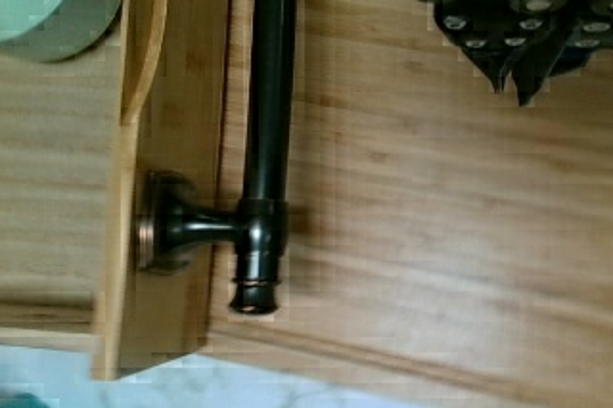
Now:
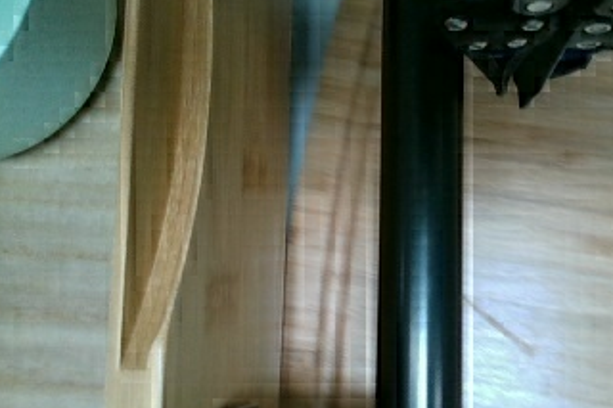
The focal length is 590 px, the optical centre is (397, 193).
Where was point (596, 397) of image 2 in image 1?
hidden
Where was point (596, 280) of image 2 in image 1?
hidden
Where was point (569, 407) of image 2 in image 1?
hidden
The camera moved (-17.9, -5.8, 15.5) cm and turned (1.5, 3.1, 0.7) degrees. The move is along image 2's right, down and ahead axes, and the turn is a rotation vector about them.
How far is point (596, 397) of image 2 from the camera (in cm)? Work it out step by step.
In image 1: hidden, so can't triangulate
Depth by eye ~ 20.9 cm
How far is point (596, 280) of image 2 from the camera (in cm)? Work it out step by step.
In image 1: hidden, so can't triangulate
Depth by eye ~ 21.3 cm
